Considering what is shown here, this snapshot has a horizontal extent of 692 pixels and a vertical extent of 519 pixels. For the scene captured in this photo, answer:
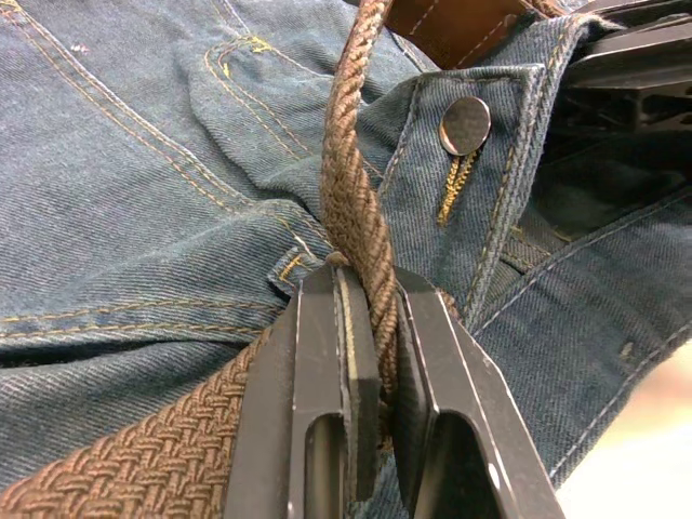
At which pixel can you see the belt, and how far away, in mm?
(348,207), 78 mm

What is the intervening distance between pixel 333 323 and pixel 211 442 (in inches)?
1.13

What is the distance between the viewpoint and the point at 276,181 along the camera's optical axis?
0.497 ft

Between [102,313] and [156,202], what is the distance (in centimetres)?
4.8

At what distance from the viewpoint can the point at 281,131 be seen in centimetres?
17.1

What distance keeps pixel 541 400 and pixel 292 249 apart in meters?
0.08

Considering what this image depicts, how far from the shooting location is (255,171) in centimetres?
15.7

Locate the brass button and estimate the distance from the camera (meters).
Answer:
(467, 121), 0.110 meters

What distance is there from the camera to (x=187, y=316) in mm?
112

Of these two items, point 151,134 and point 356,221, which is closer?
point 356,221

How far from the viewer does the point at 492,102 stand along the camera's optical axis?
106 millimetres

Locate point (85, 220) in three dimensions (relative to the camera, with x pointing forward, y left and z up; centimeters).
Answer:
(13.9, 8.5, 1.3)

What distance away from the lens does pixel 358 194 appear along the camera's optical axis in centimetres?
7.6

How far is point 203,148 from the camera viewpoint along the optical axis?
165mm

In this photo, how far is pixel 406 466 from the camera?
6.6 centimetres

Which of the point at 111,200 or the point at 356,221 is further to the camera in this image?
the point at 111,200

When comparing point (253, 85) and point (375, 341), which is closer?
point (375, 341)

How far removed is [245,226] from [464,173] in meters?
0.07

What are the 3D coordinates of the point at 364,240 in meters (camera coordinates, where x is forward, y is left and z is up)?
(0.075, -0.004, 0.003)
